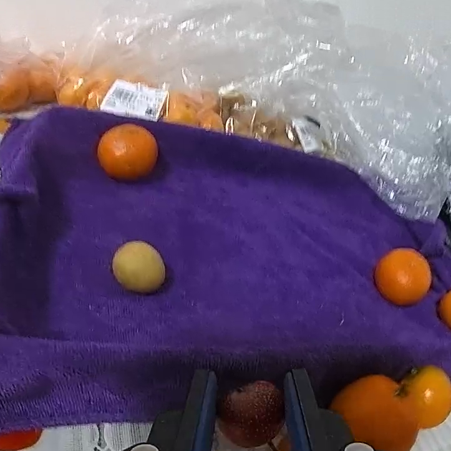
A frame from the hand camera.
Need depth of the purple towel from the camera. No need to be exact.
Answer: 234 mm.
I'd like to know the width of the small yellow-green fruit @ 138,267. No need to be exact.
Answer: 24 mm.
Work out which of the small dark red fruit @ 252,412 and the small yellow-green fruit @ 138,267 is closer to the camera.
Answer: The small dark red fruit.
how far is it the purple towel @ 231,250 to the small yellow-green fruit @ 138,267
No need to be exact.
Answer: 75 mm.
